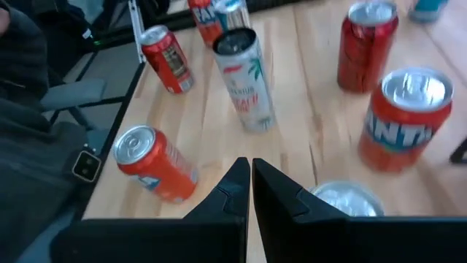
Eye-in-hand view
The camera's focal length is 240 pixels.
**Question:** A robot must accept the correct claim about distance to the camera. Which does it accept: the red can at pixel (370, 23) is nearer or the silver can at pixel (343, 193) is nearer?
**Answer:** The silver can is nearer

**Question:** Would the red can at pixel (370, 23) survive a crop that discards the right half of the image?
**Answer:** No

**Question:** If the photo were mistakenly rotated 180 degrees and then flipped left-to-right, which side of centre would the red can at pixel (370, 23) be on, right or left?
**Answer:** Right

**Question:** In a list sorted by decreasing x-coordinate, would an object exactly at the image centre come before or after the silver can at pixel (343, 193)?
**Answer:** After

